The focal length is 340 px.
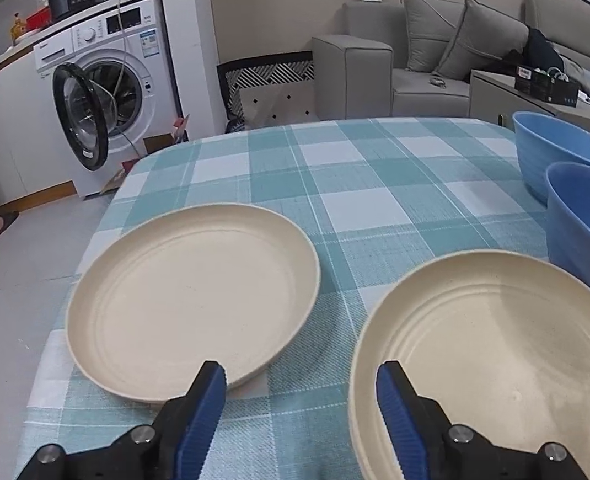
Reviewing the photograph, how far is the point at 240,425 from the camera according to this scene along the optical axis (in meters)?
0.17

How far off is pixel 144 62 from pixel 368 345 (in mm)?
1415

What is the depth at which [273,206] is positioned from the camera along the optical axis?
0.35m

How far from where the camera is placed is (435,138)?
19.28 inches

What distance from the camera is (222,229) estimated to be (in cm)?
30.5

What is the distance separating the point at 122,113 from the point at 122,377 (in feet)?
4.61

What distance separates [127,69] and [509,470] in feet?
5.01

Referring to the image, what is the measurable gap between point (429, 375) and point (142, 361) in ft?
0.61

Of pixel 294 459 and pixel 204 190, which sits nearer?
pixel 294 459

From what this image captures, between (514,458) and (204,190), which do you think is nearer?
(514,458)

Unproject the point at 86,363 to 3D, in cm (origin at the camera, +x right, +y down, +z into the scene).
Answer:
(-14.1, 7.8, 18.4)

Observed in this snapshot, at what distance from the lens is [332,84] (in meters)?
1.32

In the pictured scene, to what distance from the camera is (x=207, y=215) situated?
31.0cm

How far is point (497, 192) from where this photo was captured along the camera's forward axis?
0.35 metres

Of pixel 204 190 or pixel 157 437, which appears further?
pixel 204 190

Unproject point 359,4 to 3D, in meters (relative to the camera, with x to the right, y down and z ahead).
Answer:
(0.325, -1.259, 1.450)

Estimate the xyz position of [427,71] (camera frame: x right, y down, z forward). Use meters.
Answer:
(0.658, -0.877, 1.482)

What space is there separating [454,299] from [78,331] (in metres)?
0.27

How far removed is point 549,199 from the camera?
0.20 metres

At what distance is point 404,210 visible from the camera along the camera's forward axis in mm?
330

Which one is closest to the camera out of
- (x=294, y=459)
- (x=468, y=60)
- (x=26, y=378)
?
(x=294, y=459)

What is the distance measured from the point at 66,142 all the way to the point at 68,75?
52.4cm

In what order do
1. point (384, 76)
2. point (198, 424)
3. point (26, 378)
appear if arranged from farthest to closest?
point (384, 76)
point (26, 378)
point (198, 424)
